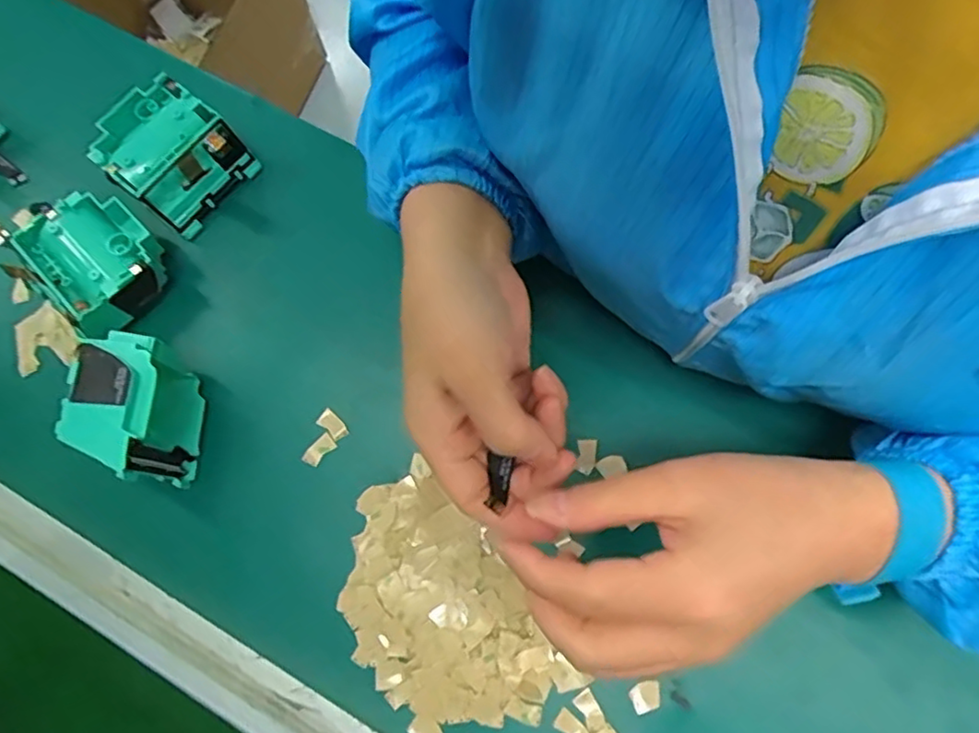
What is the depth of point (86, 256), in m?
0.370
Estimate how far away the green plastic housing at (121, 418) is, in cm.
35.4
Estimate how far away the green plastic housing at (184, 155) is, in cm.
40.8
